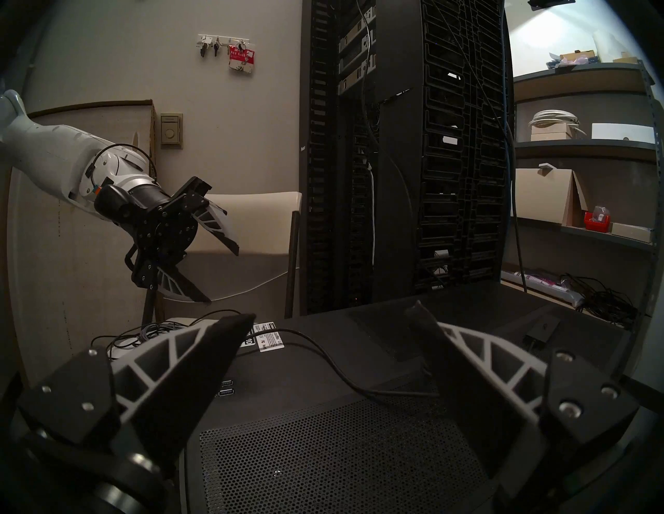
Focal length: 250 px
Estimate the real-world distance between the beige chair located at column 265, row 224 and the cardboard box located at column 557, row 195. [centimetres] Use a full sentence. The distance separating the beige chair located at column 265, row 224 and the cardboard box located at column 557, row 195 is roughly 122.5 centimetres.
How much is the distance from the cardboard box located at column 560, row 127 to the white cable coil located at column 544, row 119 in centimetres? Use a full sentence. The real-world distance between the cardboard box located at column 560, row 127 and the white cable coil located at column 544, row 119 is approximately 8.4 centimetres.
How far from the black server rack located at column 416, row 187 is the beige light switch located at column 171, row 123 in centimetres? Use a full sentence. The actual distance between the beige light switch located at column 171, row 123 and the black server rack located at column 416, row 187 is close to 97.9 centimetres.
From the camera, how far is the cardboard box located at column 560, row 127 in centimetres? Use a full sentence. Along the camera's viewing axis, the cardboard box located at column 560, row 127 is 85.6 centimetres out.
